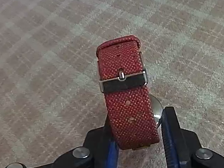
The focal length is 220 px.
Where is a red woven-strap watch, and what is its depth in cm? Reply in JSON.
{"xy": [128, 95], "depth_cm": 8.6}
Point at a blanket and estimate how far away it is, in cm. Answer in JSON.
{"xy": [12, 38], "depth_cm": 23.0}
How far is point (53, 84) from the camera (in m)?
0.182
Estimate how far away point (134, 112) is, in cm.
8.5
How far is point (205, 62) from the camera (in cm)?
17.5
